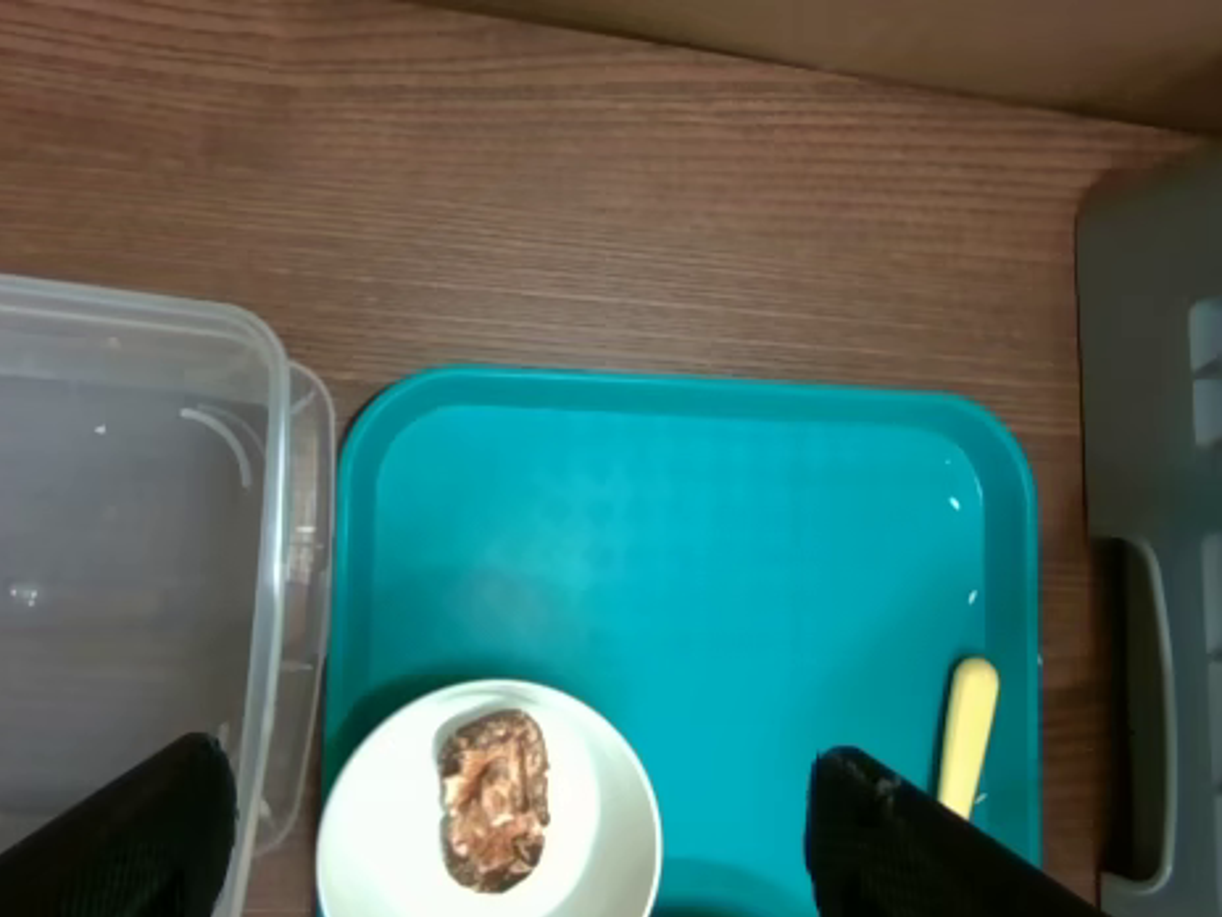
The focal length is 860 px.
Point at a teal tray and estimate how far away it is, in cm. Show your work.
Location: (728, 554)
Edges: (332, 636), (1039, 679)
Span in pixels = √((1039 − 332)² + (679 − 636)²) = 708 px
Physical span ≈ 30.2 cm
Depth = focal length × physical span / span in pixels = 860 × 30.2 / 708 = 36.7 cm
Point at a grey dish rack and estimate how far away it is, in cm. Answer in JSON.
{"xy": [1220, 249], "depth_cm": 34.2}
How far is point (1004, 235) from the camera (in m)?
0.400
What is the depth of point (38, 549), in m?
0.319
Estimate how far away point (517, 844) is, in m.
0.318
